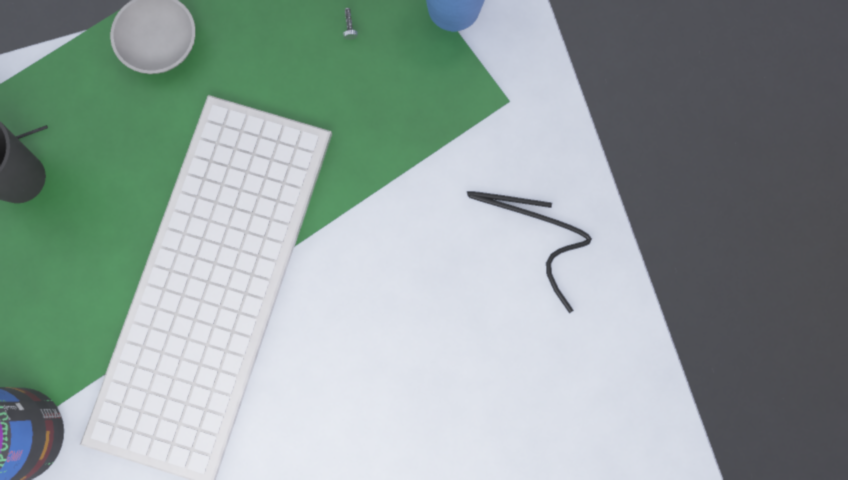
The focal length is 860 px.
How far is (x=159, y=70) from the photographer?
2.807 feet

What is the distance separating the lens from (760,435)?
1654 millimetres

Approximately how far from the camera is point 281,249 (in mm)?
833

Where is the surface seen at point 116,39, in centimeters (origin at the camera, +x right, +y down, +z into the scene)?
(-31.0, -20.2, 86.6)

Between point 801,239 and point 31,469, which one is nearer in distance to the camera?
point 31,469

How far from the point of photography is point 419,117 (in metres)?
0.87

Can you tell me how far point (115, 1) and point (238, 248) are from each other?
1197 millimetres

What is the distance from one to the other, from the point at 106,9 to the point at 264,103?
1112mm

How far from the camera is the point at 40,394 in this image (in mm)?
805

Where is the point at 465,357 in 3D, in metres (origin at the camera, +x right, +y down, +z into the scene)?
(0.040, 0.114, 0.832)

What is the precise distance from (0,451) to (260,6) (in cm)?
49.1

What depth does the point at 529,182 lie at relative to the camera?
0.86 m

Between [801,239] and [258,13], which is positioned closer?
[258,13]

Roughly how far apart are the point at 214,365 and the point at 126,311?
0.11 metres

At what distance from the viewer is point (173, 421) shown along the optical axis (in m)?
0.80

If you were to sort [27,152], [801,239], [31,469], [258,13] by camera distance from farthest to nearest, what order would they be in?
[801,239] > [258,13] > [27,152] > [31,469]

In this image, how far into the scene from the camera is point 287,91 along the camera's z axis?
0.88 m
